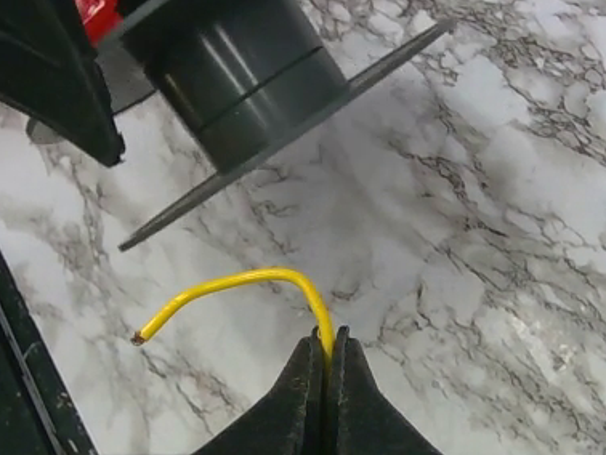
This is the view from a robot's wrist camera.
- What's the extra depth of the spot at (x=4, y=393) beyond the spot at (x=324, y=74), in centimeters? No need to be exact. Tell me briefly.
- Around 24 cm, I think.
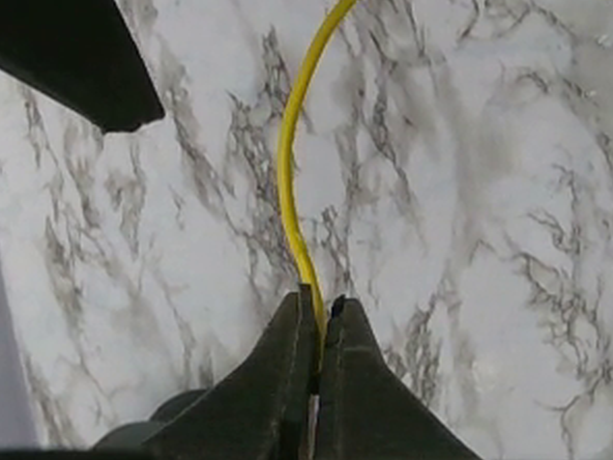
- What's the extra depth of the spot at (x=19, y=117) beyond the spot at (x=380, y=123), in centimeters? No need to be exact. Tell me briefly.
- Around 19 cm, I think.
